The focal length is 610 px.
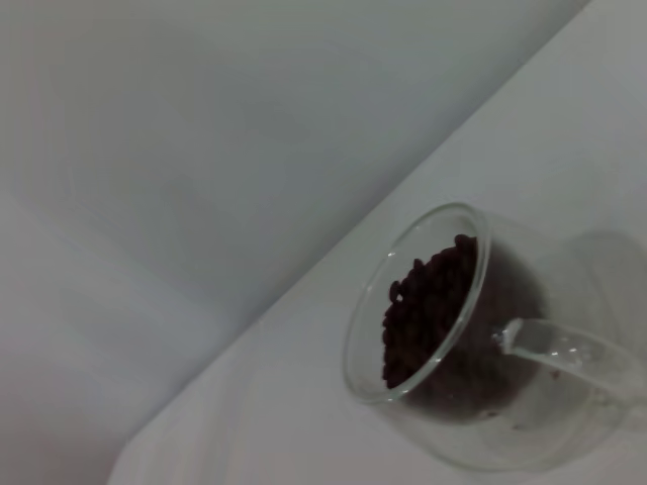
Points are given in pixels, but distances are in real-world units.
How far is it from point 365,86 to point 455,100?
0.074 meters

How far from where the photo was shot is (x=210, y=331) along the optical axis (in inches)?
28.40

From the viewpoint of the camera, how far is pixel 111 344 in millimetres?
747

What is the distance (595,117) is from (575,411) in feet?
0.572

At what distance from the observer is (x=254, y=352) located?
0.637 meters

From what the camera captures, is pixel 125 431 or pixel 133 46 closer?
pixel 133 46

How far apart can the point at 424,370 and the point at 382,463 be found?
0.523ft

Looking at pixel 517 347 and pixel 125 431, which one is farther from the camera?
pixel 125 431

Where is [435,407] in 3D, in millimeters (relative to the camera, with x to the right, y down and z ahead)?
(37, 58, 219)

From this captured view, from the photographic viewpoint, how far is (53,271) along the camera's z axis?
66.5cm

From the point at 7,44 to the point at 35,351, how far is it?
16.17 inches

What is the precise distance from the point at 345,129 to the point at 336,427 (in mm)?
248

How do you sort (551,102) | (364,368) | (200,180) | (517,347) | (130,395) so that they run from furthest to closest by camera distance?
(130,395), (200,180), (551,102), (364,368), (517,347)

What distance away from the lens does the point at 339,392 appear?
431 mm

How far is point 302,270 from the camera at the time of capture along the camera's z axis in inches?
25.32

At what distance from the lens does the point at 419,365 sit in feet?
0.801

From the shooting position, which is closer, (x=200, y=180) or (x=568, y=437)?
(x=568, y=437)

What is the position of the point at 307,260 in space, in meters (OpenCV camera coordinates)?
(-0.023, 0.017, 0.632)

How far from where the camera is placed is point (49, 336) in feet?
2.436

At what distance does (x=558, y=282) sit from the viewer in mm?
288

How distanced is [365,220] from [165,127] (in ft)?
0.634

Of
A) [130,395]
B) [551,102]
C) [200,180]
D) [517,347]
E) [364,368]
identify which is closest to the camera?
[517,347]

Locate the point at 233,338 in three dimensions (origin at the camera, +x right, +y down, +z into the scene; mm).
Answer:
(-115, 113, 726)
